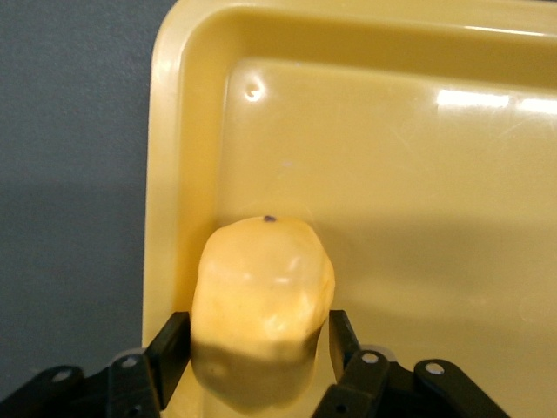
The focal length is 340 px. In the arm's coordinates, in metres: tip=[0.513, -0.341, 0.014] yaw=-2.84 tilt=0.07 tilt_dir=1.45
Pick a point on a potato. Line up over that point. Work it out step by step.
Potato: at (262, 305)
Spot straight below the gripper: (260, 340)
Offset right in the image: about 0.005 m
Offset up in the image: about 0.033 m
Image right, in the arm's axes = (cos(yaw), sin(yaw)) = (cos(-2.84), sin(-2.84)) = (-0.955, -0.297)
Image up, in the arm's axes = (-sin(yaw), cos(yaw)) = (0.297, -0.955)
Move = offset right * image right + offset up * image up = 0.005 * (-0.955, -0.297) + 0.033 * (0.297, -0.955) = (0.005, -0.033) m
Target = tip + move = (0.513, -0.341) + (0.005, -0.033) = (0.518, -0.374) m
Length of the move = sqrt(0.005^2 + (-0.033)^2) = 0.033 m
Lined up before the move (within 0.02 m)? 0.033 >= 0.02, so no
